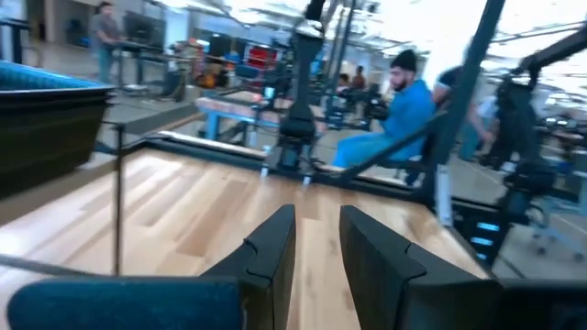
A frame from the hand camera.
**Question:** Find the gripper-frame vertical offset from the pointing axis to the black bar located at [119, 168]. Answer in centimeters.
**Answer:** Down by 4.0 cm.

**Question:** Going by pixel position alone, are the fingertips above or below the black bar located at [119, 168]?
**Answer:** Below.

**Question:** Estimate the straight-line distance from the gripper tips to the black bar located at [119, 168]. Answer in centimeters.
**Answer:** Approx. 24.4 cm.

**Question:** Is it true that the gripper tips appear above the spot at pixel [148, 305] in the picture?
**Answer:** Yes.

